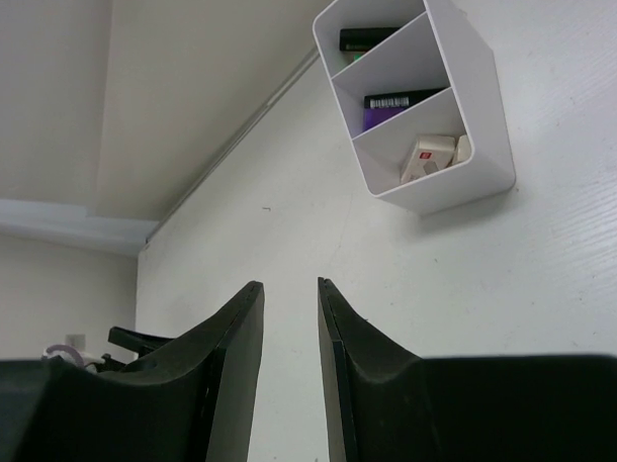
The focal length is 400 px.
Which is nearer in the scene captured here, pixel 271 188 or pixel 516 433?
pixel 516 433

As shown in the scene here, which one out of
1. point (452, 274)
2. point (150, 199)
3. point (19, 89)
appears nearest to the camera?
point (452, 274)

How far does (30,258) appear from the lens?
0.873 metres

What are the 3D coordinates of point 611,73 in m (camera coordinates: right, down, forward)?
(0.214, -0.111, 0.283)

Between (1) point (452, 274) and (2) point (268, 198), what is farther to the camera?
(2) point (268, 198)

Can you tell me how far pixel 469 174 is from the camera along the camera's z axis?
288 millimetres

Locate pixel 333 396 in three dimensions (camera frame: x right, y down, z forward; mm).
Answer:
(5, 34, 80)

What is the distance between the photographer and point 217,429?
0.241ft

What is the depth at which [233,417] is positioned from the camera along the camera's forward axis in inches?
3.49

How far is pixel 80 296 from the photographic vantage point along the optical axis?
90.0 centimetres

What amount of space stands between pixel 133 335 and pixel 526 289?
0.466 meters

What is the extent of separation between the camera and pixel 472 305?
1.054 feet

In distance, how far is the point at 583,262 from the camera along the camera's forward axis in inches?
10.65

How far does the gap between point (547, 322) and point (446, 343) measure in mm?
80

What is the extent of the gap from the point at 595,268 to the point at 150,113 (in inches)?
24.98

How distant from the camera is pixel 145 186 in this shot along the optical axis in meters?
0.842

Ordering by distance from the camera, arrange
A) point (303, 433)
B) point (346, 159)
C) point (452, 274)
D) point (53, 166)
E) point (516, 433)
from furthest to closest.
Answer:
point (53, 166) > point (346, 159) > point (303, 433) > point (452, 274) > point (516, 433)

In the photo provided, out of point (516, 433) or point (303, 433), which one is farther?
point (303, 433)

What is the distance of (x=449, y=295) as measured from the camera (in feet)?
1.109

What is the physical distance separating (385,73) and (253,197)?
32.9cm

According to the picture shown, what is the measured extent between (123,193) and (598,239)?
83.8cm

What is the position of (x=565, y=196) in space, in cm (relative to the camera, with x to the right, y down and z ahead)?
(18.6, -2.5, 28.8)

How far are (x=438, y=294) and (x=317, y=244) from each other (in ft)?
0.565
